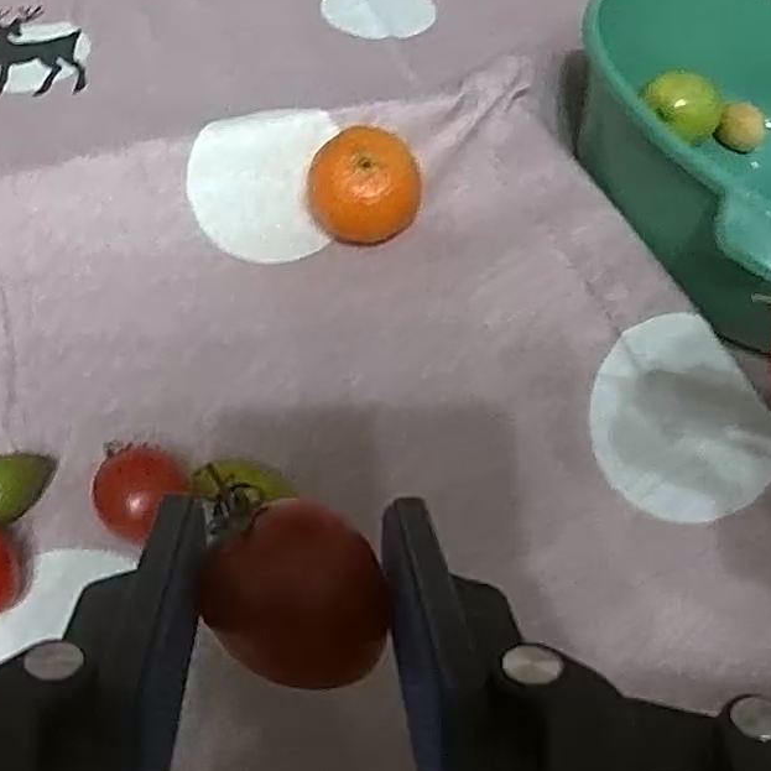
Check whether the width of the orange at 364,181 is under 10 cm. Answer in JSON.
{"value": true}
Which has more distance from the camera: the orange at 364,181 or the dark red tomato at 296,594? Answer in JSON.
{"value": "orange"}
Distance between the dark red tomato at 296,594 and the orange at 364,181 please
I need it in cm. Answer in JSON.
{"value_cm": 19.8}
